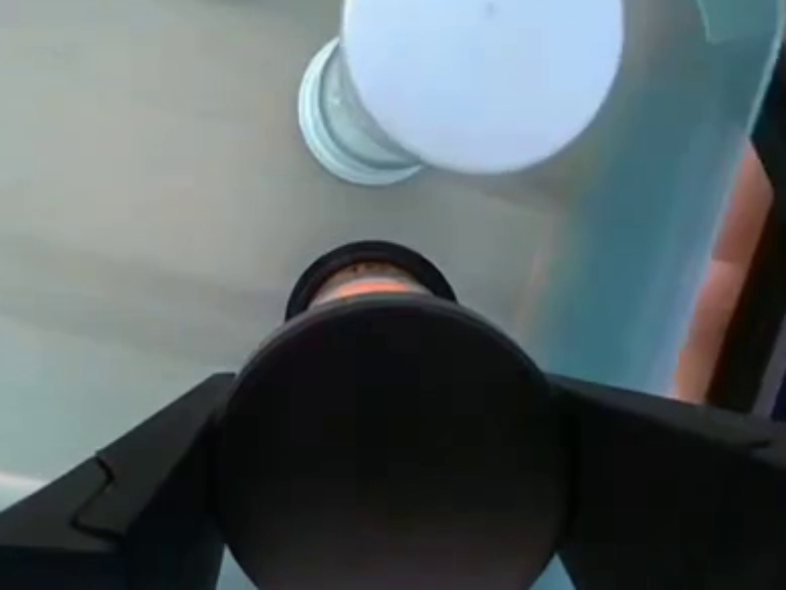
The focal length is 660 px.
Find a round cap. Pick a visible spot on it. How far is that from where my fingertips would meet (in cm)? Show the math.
Where the fingertips would meet: pixel (384, 402), depth ≈ 10.9 cm
Round cap: pixel (481, 17), depth ≈ 9.8 cm
Ahead = object depth - fingertip depth = 9.8 - 10.9 = -1.1 cm
Right of the fingertips ≈ 1.3 cm
Down from the fingertips ≈ -5.9 cm
Straight-line distance = √(ahead² + right² + down²) = √((-1.1)² + 1.3² + (-5.9)²) = 6.1 cm
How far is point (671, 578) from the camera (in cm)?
6.6
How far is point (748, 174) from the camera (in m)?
0.214
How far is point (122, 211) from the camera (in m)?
0.193
